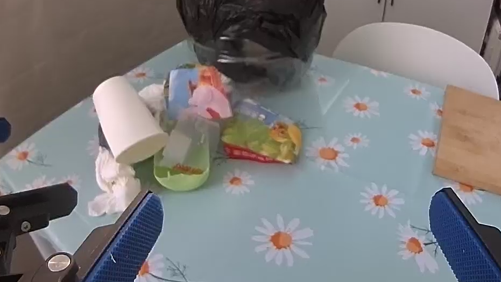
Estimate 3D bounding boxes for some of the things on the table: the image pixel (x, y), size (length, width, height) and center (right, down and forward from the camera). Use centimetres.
1. green plastic container: [197, 162], [6.8, 4.2, 4.7], [-8.2, 3.9, 40.5] cm

